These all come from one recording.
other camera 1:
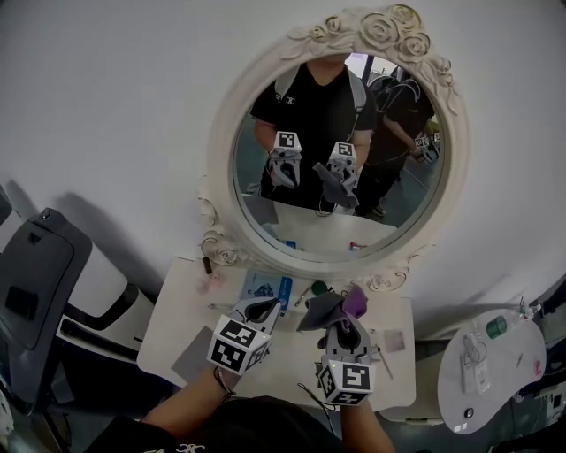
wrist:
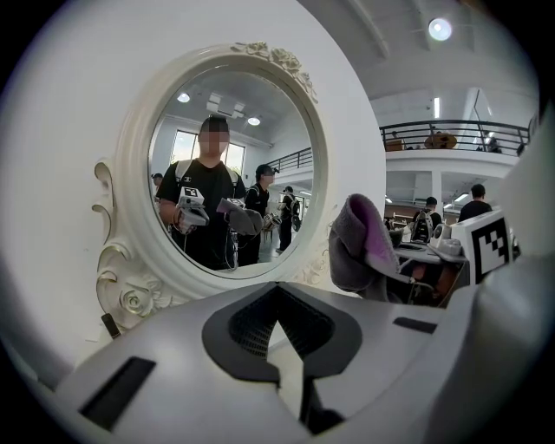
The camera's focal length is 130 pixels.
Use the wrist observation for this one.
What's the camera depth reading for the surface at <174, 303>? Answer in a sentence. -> The camera is 18.5 centimeters from the surface at <174, 303>.
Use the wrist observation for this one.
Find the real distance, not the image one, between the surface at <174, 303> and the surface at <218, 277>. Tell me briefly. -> Roughly 10.4 centimeters in a straight line.
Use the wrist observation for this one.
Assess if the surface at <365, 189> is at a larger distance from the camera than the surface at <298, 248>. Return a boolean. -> True
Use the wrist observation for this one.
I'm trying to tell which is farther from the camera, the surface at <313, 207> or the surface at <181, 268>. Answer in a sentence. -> I'd go with the surface at <313, 207>.
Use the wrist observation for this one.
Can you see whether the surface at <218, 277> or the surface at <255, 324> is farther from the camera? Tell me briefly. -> The surface at <218, 277>, by depth.
